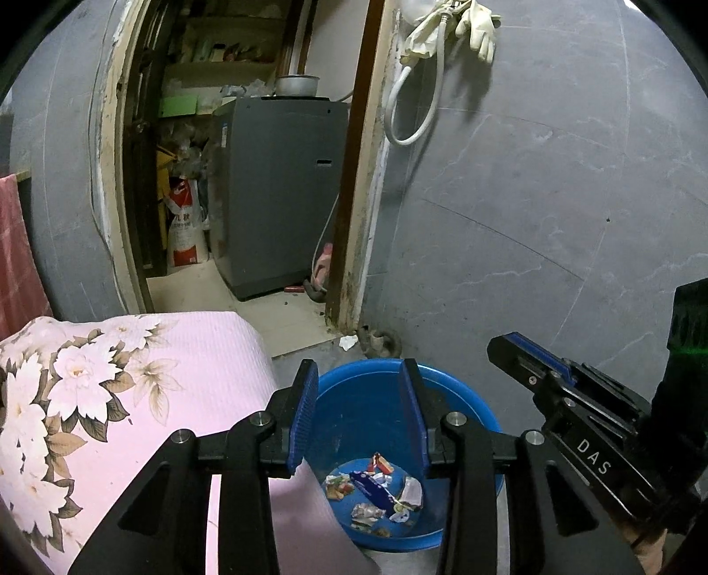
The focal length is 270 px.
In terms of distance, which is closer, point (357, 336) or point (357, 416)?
point (357, 416)

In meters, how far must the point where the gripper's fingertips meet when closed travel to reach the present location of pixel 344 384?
0.252

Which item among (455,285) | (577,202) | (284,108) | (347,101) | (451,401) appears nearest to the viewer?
(451,401)

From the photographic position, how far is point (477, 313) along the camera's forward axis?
689 mm

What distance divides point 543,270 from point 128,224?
39.35 inches

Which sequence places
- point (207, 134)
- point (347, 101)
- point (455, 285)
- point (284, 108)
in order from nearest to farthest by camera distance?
point (455, 285), point (284, 108), point (347, 101), point (207, 134)

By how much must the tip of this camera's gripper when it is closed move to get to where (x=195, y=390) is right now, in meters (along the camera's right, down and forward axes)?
(-0.134, 0.043, 0.060)

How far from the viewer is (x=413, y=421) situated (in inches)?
3.35

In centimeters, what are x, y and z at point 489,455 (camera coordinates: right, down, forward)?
(3.7, 4.3, 5.9)

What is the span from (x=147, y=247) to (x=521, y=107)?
165.1 cm

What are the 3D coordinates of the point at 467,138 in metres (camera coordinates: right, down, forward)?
(0.293, -0.418, 0.580)

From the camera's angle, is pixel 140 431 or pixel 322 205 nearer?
pixel 140 431

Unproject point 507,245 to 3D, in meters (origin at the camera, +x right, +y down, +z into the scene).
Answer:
(0.366, -0.128, 0.575)

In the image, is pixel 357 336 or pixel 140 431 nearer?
pixel 140 431

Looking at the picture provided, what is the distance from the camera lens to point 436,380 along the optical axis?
375mm

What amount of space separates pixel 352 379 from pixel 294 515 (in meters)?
0.243

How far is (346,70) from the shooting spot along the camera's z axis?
0.921 metres

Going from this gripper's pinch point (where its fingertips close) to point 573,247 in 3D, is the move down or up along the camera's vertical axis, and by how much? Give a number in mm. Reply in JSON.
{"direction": "up", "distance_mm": 144}

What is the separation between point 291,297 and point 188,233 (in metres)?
0.722

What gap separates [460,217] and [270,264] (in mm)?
805

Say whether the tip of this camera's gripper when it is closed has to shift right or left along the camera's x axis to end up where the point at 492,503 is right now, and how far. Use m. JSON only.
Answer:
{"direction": "right", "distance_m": 0.032}

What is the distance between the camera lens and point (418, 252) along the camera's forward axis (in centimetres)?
82.7

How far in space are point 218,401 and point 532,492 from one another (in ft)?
0.711

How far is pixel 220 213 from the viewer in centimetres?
103.4

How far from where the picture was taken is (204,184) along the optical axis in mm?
1212

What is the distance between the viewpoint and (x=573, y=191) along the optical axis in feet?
1.313

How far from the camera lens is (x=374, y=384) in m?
0.392
